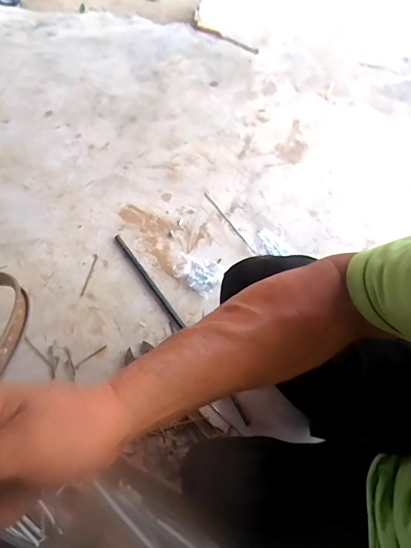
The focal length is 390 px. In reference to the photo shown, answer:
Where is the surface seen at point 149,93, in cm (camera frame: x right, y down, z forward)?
(-19.3, -61.8, 132.2)

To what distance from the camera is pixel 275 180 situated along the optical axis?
1108mm

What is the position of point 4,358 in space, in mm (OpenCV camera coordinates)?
(-347, 146, 664)

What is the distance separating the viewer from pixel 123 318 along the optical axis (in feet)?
2.980

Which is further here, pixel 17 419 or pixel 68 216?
pixel 68 216

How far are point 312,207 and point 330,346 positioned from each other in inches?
29.99

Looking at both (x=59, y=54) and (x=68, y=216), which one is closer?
(x=68, y=216)

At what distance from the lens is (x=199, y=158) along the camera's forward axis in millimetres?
1158

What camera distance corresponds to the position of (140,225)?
3.400 ft

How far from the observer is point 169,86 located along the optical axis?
1.343 metres

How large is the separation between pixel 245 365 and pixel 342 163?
0.953 meters

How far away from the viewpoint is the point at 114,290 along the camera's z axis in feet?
3.102

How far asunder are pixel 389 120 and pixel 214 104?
536 millimetres

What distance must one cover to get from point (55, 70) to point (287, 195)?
0.965 m

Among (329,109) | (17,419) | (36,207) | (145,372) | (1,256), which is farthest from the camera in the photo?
(329,109)

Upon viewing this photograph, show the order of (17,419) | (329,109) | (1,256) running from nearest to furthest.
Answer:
1. (17,419)
2. (1,256)
3. (329,109)

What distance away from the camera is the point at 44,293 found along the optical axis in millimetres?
949

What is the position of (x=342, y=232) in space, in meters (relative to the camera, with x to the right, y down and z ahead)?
(0.362, -0.111, 1.034)

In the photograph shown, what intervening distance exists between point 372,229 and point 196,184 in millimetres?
496

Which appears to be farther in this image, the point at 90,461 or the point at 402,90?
the point at 402,90

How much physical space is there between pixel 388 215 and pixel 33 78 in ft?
4.152

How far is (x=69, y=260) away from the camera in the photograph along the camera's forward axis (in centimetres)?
97.3

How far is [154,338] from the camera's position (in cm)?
88.5
